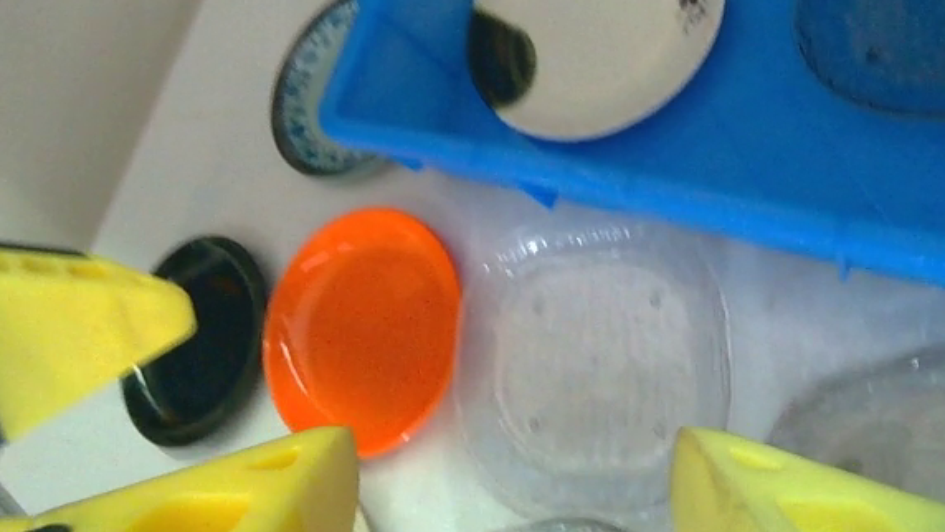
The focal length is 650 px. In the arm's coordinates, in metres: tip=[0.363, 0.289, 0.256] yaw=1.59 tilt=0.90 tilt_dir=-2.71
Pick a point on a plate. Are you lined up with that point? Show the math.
Plate: at (598, 9)
Spot straight below the gripper: (745, 455)
Offset right in the picture: about -0.052 m
Offset up in the picture: about 0.243 m
Picture right, in the arm's axes = (cos(yaw), sin(yaw)) = (cos(1.59), sin(1.59)) = (-0.019, 1.000)
Picture up, in the arm's axes = (-sin(yaw), cos(yaw)) = (-1.000, -0.019)
Move = offset right * picture right + offset up * picture up = -0.052 * (-0.019, 1.000) + 0.243 * (-1.000, -0.019) = (-0.242, -0.057) m
Goal = tip + move = (0.363, 0.289) + (-0.242, -0.057) = (0.121, 0.232) m
Length of the move = sqrt((-0.242)^2 + (-0.057)^2) = 0.249 m
Lined up (within 0.02 m)? 0.249 >= 0.02, so no
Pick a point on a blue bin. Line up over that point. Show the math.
Blue bin: at (760, 154)
Spot straight below the gripper: (745, 455)
Offset right in the picture: about 0.023 m
Offset up in the picture: about 0.142 m
Picture right, in the arm's axes = (cos(yaw), sin(yaw)) = (cos(1.59), sin(1.59)) = (-0.019, 1.000)
Picture up, in the arm's axes = (-sin(yaw), cos(yaw)) = (-1.000, -0.019)
Move = offset right * picture right + offset up * picture up = 0.023 * (-0.019, 1.000) + 0.142 * (-1.000, -0.019) = (-0.142, 0.020) m
Goal = tip + move = (0.363, 0.289) + (-0.142, 0.020) = (0.221, 0.309) m
Length of the move = sqrt((-0.142)^2 + 0.020^2) = 0.143 m
Lined up before the move (within 0.02 m)? 0.143 >= 0.02, so no
